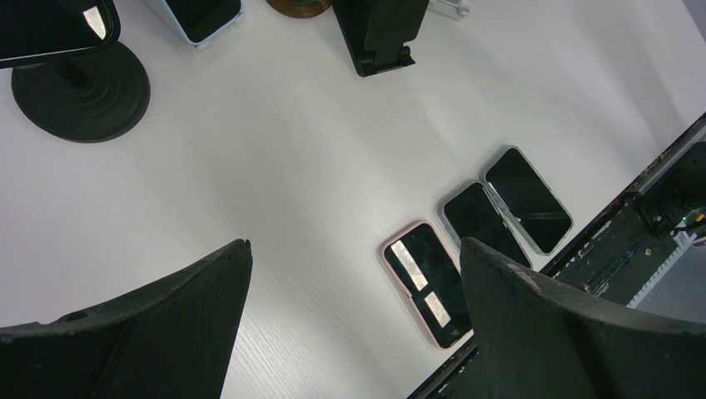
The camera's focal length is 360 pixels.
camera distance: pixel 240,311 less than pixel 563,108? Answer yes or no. yes
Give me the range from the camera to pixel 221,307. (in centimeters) I'd say 11.6 cm.
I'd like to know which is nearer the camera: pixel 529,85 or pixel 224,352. Pixel 224,352 is closer to the camera.
